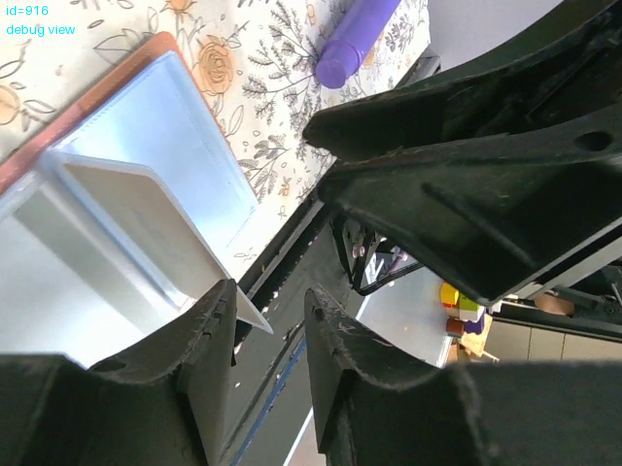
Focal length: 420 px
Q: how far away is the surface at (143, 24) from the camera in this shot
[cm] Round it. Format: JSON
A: {"answer_cm": 18}
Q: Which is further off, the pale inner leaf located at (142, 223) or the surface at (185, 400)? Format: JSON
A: {"answer": "pale inner leaf located at (142, 223)"}
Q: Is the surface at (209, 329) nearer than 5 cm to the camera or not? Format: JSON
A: {"answer": false}
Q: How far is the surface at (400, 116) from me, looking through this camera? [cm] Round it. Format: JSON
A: {"answer_cm": 17}
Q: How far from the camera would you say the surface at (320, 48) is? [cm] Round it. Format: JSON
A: {"answer_cm": 32}
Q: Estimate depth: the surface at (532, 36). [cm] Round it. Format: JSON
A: {"answer_cm": 16}
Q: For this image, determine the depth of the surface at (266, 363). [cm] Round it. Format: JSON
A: {"answer_cm": 28}
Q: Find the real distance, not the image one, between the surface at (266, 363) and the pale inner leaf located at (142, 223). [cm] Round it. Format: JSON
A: {"answer_cm": 17}
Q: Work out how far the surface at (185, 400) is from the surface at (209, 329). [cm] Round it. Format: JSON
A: {"answer_cm": 3}
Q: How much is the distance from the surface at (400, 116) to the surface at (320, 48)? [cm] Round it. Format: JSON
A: {"answer_cm": 18}
